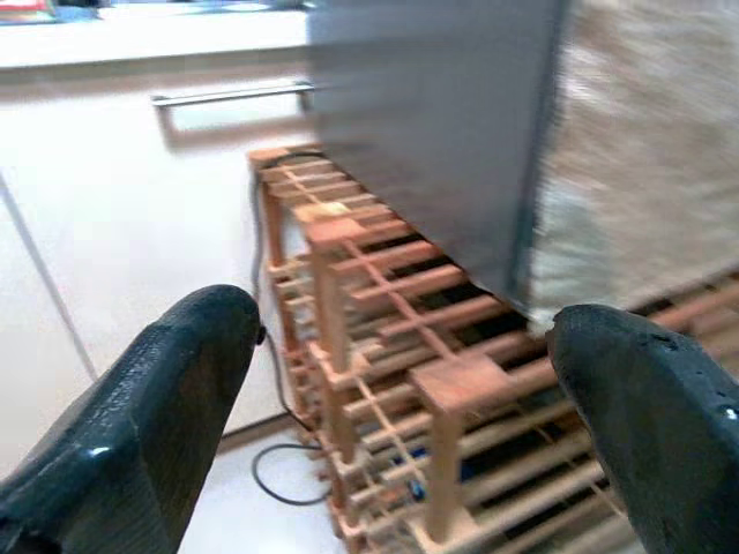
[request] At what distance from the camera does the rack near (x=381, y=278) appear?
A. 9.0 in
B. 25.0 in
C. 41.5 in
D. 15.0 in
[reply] D.
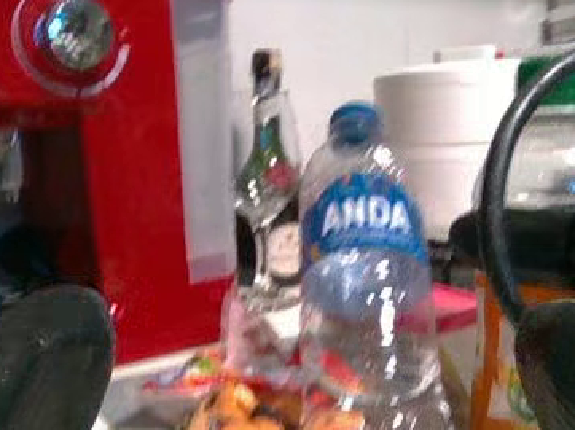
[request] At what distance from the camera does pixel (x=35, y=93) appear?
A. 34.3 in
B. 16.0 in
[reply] B.
